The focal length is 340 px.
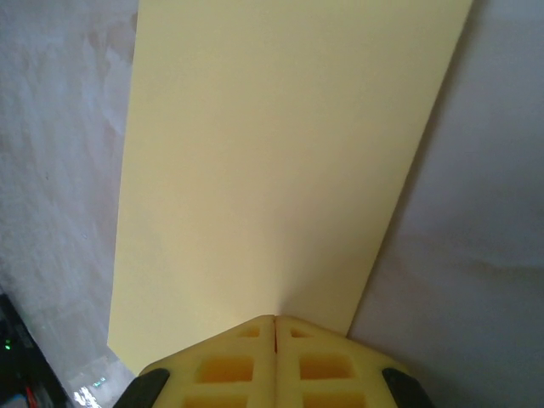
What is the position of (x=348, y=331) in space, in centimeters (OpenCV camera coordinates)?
(1.8, 2.9, 7.9)

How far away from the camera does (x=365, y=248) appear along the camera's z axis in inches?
2.84

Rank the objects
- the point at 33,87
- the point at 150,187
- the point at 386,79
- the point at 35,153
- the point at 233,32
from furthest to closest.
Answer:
1. the point at 35,153
2. the point at 33,87
3. the point at 150,187
4. the point at 233,32
5. the point at 386,79

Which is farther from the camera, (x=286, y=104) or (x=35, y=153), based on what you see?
(x=35, y=153)

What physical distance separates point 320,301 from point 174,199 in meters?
0.062

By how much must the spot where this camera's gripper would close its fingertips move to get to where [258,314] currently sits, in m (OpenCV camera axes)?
(-0.005, -0.004, 0.004)

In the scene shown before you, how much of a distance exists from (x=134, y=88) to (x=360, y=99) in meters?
0.089

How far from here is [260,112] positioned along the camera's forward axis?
0.276 feet

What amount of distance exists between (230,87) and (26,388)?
40.1 cm

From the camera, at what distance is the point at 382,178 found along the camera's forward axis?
67mm

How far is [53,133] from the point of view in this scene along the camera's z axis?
0.618 feet

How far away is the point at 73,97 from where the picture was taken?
0.525ft

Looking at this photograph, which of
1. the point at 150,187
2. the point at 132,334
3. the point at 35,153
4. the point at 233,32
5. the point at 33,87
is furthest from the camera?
the point at 35,153

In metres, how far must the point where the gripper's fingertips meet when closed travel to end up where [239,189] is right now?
0.041

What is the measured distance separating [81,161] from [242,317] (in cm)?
12.4

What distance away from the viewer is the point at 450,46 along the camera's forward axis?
5.5 centimetres

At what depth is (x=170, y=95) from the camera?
108 mm

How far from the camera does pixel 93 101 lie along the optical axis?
14.7 centimetres

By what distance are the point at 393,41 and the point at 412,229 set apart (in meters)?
0.035

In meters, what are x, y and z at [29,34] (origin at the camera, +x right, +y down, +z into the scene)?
(-0.134, -0.096, 0.183)

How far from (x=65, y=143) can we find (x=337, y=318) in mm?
171

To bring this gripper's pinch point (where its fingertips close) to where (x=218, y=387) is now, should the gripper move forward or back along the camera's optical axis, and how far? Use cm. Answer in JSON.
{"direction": "back", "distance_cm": 3.5}

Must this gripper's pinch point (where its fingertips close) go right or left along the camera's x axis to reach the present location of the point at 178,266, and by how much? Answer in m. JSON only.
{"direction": "left", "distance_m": 0.035}

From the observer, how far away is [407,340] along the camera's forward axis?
70 millimetres

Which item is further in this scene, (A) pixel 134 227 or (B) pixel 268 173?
(A) pixel 134 227

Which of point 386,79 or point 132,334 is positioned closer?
point 386,79

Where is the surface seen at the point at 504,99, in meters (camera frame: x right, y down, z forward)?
(0.036, -0.017, 0.052)
